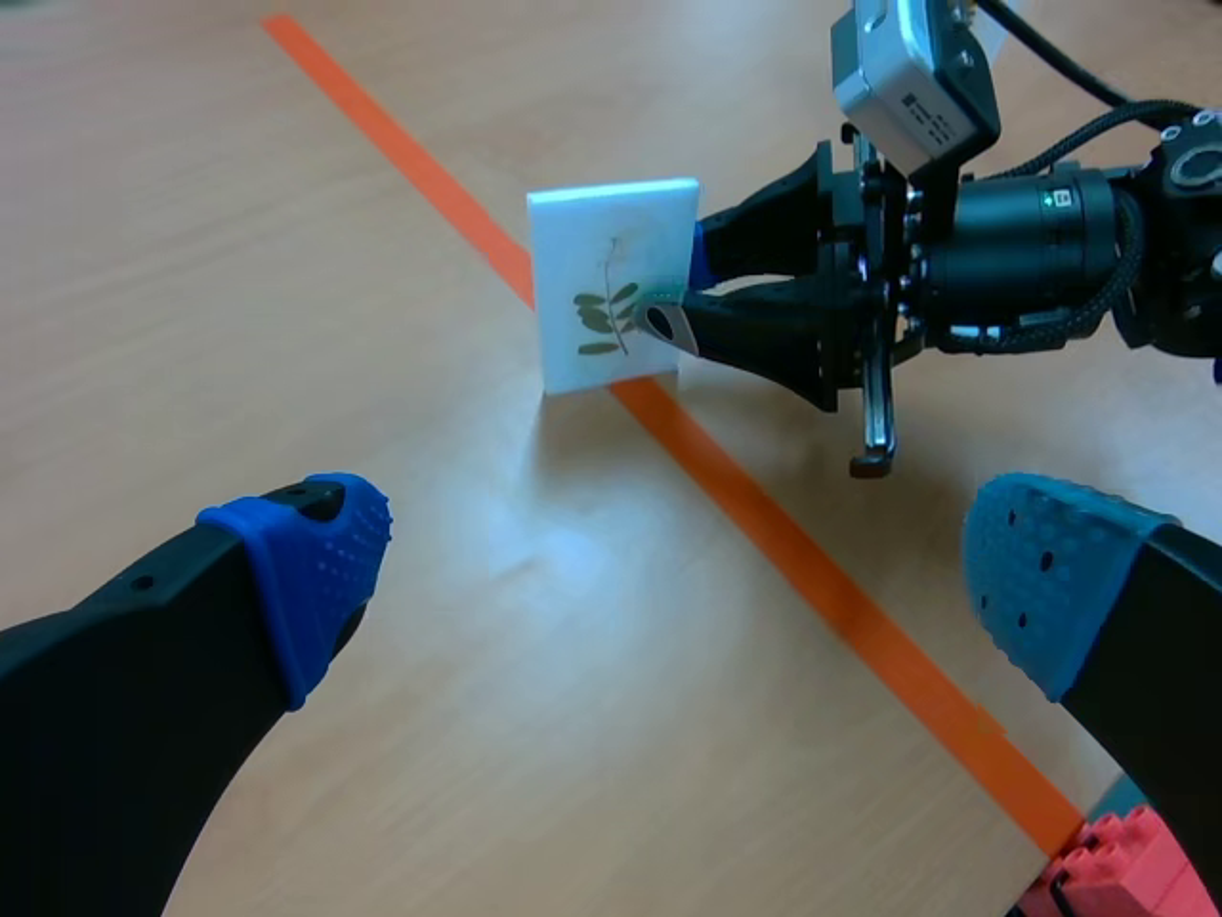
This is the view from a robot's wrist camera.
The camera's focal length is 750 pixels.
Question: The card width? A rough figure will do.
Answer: 2 inches

